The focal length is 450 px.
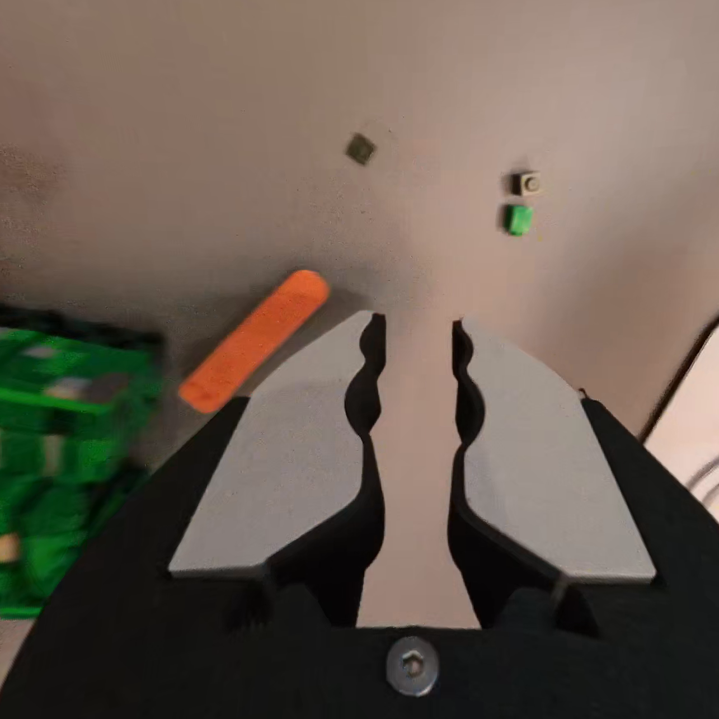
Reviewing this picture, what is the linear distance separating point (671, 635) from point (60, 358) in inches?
6.89

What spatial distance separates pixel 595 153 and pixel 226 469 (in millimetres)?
176

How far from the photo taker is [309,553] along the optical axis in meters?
0.07

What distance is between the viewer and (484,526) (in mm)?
67

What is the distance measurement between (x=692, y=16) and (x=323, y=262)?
16.4cm

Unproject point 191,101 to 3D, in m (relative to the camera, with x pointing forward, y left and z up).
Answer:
(0.158, 0.054, 0.086)

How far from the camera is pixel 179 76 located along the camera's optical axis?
0.16m

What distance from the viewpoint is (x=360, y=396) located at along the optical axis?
98 millimetres

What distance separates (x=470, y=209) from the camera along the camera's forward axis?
175 millimetres

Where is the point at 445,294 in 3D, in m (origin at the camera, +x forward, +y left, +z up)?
(0.188, -0.038, 0.028)

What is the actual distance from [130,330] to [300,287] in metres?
0.07

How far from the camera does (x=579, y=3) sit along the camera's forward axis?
0.15 m

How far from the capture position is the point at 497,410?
0.288 ft

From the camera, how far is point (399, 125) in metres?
0.16

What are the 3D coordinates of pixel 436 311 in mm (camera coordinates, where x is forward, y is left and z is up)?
(191, -34, 20)

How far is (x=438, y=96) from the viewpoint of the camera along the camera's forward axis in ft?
0.52
